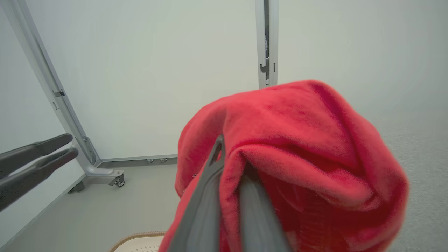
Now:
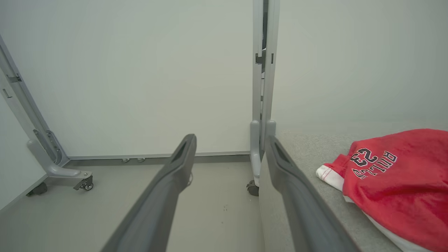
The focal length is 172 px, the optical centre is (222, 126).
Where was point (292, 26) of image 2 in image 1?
[289, 40]
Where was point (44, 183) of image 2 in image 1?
[82, 182]
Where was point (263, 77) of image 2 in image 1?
[267, 83]
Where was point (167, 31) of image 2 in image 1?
[186, 50]
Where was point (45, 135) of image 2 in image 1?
[82, 140]
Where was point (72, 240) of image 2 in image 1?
[111, 226]
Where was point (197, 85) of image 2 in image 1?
[211, 92]
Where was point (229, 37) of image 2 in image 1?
[237, 52]
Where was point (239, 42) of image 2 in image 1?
[246, 55]
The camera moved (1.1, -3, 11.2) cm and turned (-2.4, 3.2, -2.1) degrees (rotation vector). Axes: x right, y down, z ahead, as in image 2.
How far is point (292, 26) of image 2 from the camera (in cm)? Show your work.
In image 1: (289, 40)
Lens distortion: small
Without the rotation = (289, 40) rotated by (2.4, -3.2, 2.1) degrees = (283, 35)
Shift in x = 283 − 292 = -9 px, too small to triangulate
Depth by eye ≈ 55.8 cm
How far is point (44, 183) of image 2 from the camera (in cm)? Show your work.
In image 1: (82, 182)
Lens distortion: too large to triangulate
Depth by eye ≈ 76.3 cm
